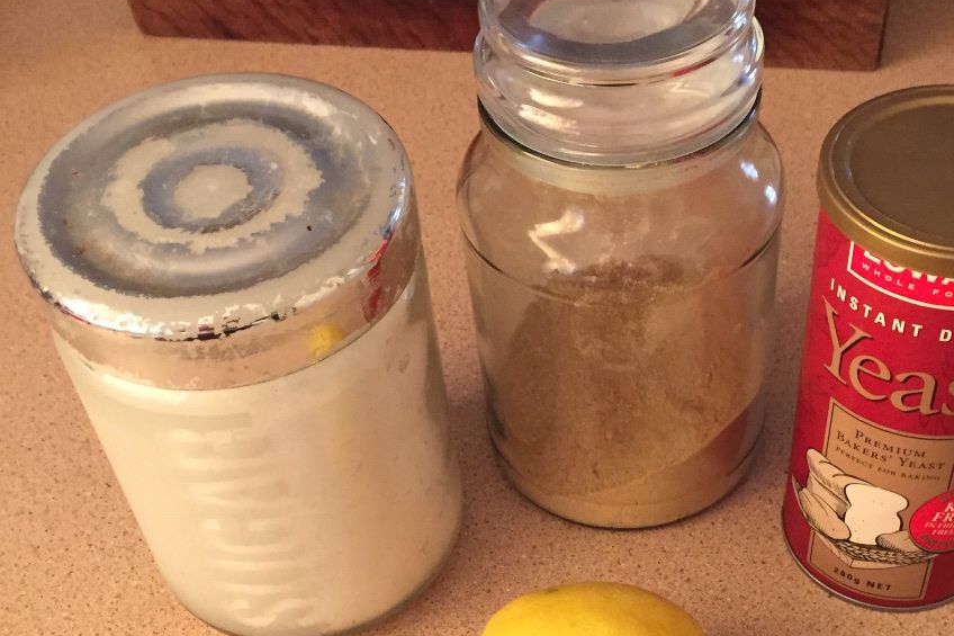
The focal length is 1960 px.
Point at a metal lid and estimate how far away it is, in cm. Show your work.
Position in the image: (221, 229)
Endpoints: (23, 260), (414, 202)
Size in pixels = sqrt((414 - 23)^2 + (260 - 202)^2) = 395 px
Real size ≈ 11.1 cm
Depth = focal length * real size / size in pixels = 1960 * 11.1 / 395 = 55.1 cm
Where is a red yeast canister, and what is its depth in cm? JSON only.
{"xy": [930, 330], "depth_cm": 55.1}
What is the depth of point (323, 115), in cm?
57.7
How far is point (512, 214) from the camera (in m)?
0.617
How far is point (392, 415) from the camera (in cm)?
58.8
